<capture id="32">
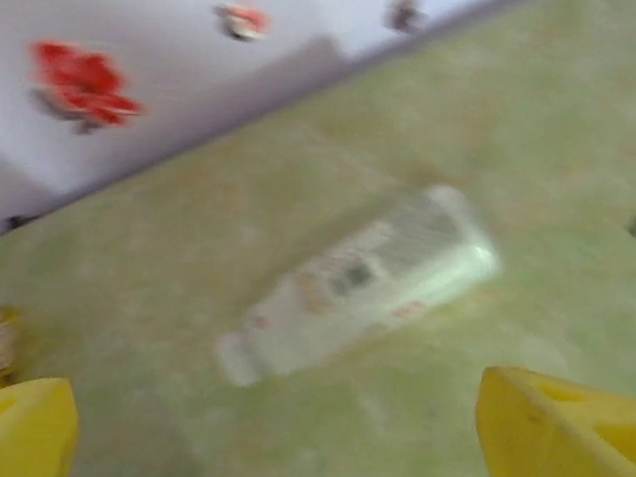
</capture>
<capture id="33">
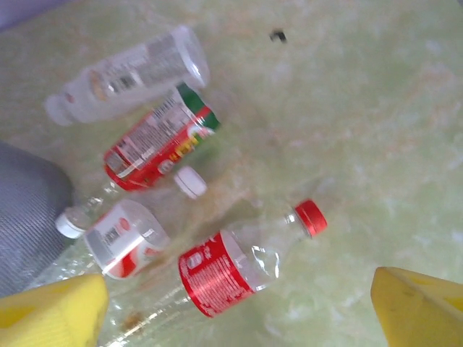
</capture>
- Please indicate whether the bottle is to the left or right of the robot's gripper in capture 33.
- Left
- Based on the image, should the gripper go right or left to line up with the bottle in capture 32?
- Right
